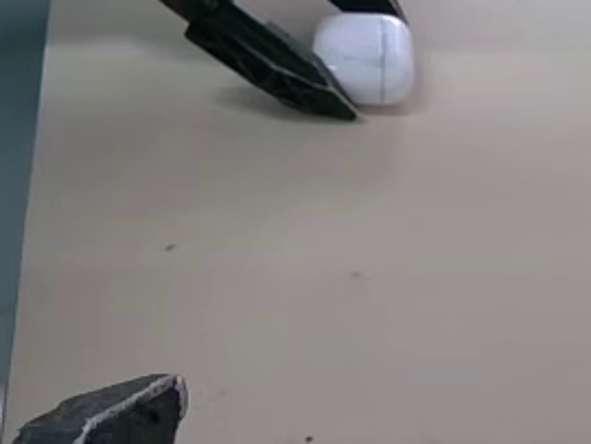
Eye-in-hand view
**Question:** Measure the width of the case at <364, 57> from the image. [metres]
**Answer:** Around 0.039 m, I'd say.

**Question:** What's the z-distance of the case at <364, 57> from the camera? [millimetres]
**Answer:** I'd estimate 349 mm.

